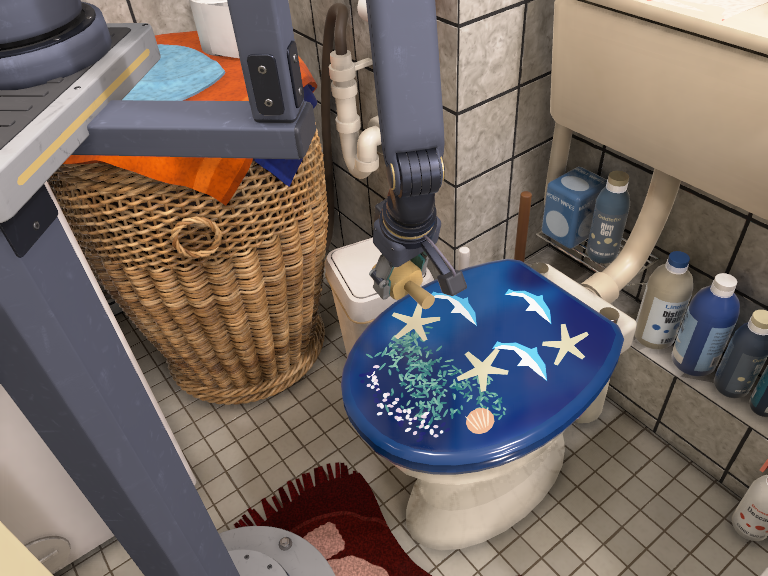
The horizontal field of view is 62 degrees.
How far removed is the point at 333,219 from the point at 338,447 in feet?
2.074

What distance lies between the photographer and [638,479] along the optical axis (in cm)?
128.5

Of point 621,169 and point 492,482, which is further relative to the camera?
point 621,169

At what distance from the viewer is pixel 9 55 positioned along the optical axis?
1.519ft

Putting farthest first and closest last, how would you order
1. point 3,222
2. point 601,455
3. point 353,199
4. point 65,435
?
1. point 353,199
2. point 601,455
3. point 65,435
4. point 3,222

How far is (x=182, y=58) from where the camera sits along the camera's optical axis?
120.5 cm

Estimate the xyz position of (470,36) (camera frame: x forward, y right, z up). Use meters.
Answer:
(1.030, 0.140, 0.408)

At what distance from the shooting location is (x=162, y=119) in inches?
18.70

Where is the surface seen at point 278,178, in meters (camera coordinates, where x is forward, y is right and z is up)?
(1.108, -0.184, 0.191)

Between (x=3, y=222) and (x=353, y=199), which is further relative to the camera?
(x=353, y=199)

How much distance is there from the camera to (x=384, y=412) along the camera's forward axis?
0.909 m

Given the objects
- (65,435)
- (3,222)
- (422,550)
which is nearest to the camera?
(3,222)

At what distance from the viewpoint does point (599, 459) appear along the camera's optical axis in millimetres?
1323

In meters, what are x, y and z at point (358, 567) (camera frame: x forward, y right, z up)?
(1.184, -0.048, -0.521)

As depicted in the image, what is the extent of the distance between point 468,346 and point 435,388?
0.320ft

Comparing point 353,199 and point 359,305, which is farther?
point 353,199

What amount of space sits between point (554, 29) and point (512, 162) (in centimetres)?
30.0

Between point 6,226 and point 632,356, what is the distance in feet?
3.857

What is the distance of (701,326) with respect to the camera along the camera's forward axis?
3.758ft

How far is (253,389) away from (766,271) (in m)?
1.064

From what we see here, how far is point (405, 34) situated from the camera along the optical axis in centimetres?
61.0

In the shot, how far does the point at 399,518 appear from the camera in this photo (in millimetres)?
1256

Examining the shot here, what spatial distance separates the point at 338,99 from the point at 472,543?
0.892 meters
